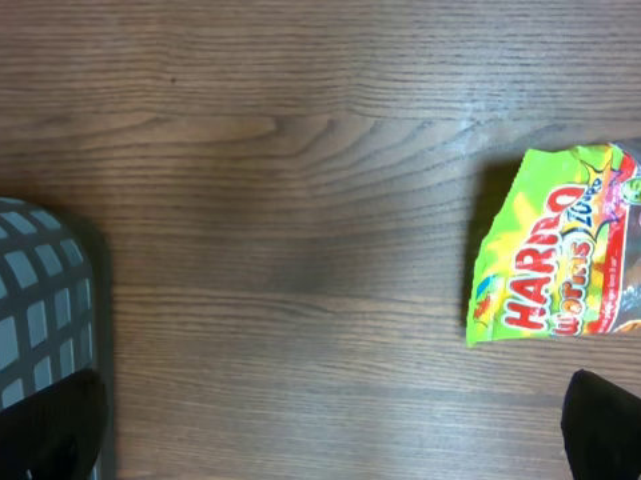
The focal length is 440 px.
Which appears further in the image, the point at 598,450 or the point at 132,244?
the point at 132,244

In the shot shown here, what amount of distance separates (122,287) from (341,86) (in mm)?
216

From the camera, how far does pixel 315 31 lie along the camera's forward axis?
27.5cm

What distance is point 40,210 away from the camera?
274 mm

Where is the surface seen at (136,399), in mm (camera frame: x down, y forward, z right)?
(127, 345, -146)

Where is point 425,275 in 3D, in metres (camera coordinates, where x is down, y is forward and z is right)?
(0.025, 0.300, 0.073)

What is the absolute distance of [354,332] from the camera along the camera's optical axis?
12.38 inches

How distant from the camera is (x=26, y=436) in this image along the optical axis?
6.9 centimetres

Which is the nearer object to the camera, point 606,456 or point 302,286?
point 606,456

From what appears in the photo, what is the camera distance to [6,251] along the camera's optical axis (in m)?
0.213

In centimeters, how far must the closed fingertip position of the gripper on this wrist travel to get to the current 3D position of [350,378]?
23.8

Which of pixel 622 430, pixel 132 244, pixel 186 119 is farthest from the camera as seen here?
pixel 132 244

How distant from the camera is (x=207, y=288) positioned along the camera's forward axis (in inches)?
12.56

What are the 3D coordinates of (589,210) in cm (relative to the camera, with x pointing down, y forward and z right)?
(-1.8, 26.1, 16.5)

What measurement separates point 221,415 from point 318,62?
0.271 m

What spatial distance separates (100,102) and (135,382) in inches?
8.32

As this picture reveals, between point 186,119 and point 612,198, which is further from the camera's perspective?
point 186,119

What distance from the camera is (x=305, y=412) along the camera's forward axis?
0.332 metres

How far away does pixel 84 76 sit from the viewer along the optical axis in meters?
0.297

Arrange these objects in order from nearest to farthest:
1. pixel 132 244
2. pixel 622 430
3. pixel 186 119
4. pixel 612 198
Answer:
pixel 622 430
pixel 612 198
pixel 186 119
pixel 132 244

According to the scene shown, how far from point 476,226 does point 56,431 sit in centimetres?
26.5

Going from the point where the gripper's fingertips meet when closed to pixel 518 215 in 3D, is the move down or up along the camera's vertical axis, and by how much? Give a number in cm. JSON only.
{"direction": "up", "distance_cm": 4.8}

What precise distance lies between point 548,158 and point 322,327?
7.22 inches

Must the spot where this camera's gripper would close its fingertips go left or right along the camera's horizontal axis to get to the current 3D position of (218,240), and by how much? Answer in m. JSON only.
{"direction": "left", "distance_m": 0.073}

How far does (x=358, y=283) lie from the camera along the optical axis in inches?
12.06

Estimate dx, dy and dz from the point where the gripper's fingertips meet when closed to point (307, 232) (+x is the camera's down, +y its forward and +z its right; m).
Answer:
(-0.039, 0.207, -0.010)

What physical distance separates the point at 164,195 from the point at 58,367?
12.7cm
